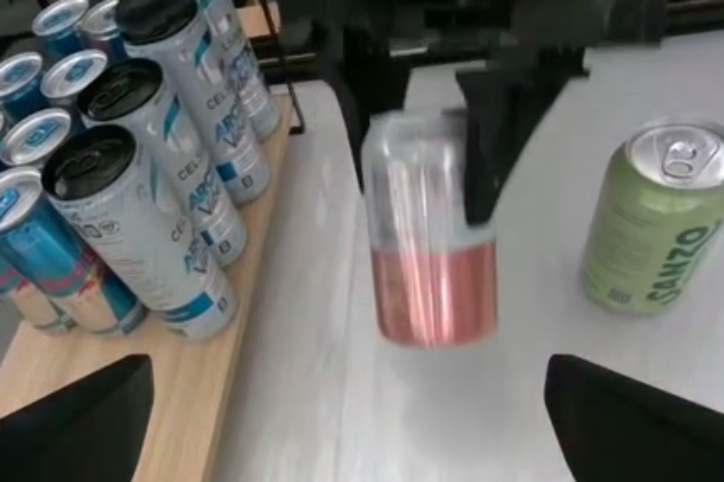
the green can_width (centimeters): 6.3
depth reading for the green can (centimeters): 27.4
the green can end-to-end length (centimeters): 12.3
